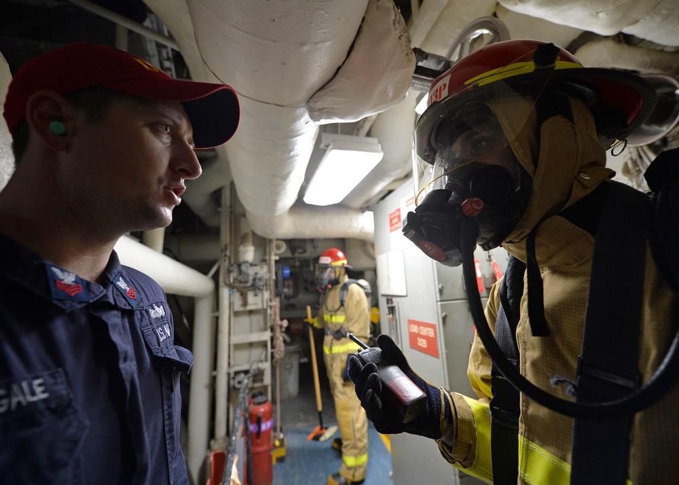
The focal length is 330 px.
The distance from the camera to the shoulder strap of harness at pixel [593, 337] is 0.413m.
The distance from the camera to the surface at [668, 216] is 0.389m.
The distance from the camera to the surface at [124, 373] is 0.425m.
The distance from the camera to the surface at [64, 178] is 0.413m.
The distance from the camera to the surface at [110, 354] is 0.429m.
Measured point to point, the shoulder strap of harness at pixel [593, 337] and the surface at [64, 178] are 0.702m apart.
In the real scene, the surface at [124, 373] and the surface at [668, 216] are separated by 0.705m, point to point.
